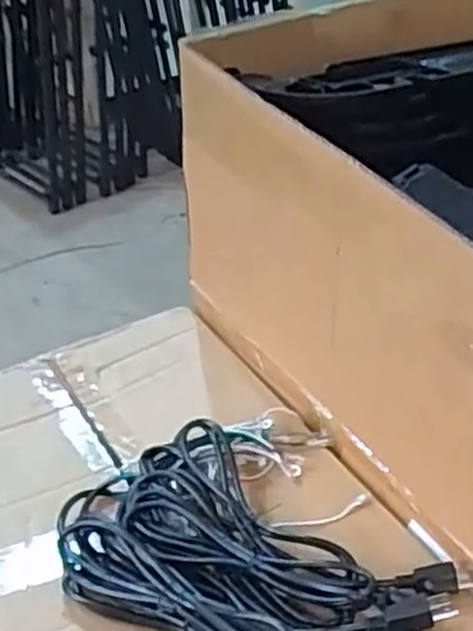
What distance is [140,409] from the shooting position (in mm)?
838

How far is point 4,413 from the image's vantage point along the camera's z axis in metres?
0.83

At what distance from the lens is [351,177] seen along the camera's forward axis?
1.999ft

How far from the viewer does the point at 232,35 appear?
2.755 ft

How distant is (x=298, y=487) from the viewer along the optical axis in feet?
2.41

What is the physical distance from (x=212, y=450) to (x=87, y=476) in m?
0.12

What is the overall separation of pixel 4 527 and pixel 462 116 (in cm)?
56.0

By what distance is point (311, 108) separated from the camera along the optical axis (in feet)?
2.35

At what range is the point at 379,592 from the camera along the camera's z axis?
2.008ft

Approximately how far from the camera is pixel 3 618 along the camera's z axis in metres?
0.62

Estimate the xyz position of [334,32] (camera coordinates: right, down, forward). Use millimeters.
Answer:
(109, -300, 907)

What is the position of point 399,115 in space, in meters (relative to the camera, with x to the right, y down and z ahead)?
(0.150, -0.178, 0.744)

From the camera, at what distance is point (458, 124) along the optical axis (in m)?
0.76

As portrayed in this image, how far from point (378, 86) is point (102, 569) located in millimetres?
491

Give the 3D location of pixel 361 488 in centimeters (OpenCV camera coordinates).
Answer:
(11.7, 16.2, 71.8)

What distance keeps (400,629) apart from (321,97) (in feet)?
1.50

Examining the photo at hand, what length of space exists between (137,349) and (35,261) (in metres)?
1.97
